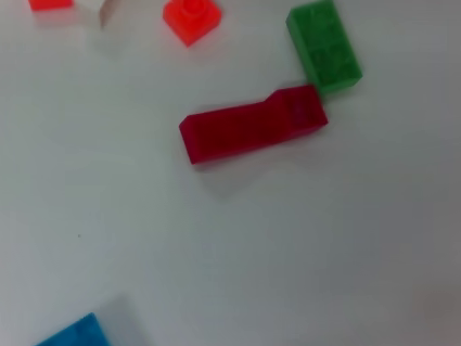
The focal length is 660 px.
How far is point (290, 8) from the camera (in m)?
0.24
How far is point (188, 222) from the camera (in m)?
0.22
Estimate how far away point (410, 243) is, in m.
0.22
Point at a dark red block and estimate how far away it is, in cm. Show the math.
Location: (222, 133)
Endpoints: (184, 143), (321, 104)
Apparent size = sqrt((321 - 184)**2 + (143 - 104)**2) = 142 px
Physical size ~ 4.9 cm
Distance from the camera = focal length * physical size / apparent size = 660 * 4.9 / 142 = 22.8 cm
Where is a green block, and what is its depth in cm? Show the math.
Location: (321, 41)
Endpoints: (306, 4), (340, 89)
Apparent size = sqrt((340 - 306)**2 + (89 - 4)**2) = 92 px
Physical size ~ 3.3 cm
Distance from the camera = focal length * physical size / apparent size = 660 * 3.3 / 92 = 23.7 cm
